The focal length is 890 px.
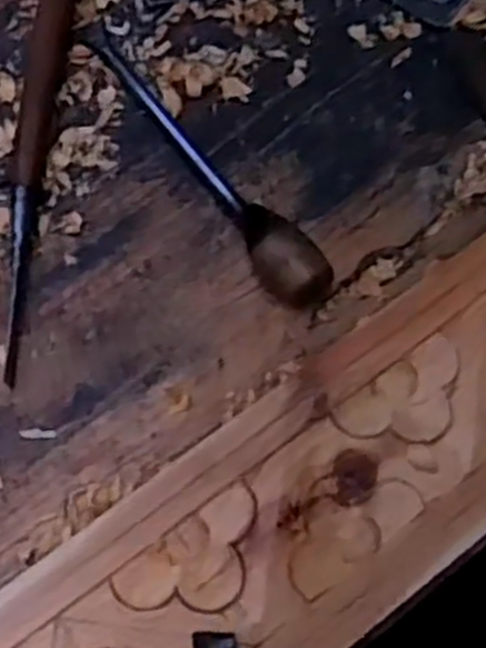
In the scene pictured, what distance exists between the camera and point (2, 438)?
38.9 cm

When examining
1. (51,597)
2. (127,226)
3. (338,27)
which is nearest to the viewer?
(51,597)

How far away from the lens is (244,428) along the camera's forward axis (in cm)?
36.9

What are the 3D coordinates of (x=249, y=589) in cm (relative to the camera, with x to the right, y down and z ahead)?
(0.2, 10.4, 35.1)

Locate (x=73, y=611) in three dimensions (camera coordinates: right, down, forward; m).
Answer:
(-0.065, 0.111, 0.342)

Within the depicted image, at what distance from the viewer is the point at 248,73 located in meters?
0.460

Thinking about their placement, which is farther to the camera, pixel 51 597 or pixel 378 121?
pixel 378 121

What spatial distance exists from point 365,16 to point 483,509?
264mm

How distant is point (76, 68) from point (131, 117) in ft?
0.138

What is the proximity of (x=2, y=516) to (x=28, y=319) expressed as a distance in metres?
0.090

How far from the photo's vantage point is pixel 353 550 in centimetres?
36.1

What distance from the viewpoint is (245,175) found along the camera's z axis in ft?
1.443

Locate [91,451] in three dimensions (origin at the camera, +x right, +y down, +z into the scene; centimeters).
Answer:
(-6.7, 5.6, 38.9)

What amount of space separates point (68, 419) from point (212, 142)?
15.6cm

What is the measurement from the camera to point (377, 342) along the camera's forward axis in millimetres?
387

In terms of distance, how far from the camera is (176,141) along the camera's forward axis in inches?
17.31

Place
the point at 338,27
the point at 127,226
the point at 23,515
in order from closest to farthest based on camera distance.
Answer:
the point at 23,515, the point at 127,226, the point at 338,27

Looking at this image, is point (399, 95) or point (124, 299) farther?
point (399, 95)

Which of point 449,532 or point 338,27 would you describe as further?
point 338,27

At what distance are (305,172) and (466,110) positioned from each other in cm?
8.9

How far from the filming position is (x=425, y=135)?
1.492 feet

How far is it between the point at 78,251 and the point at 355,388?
0.146m

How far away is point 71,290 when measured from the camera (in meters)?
0.414
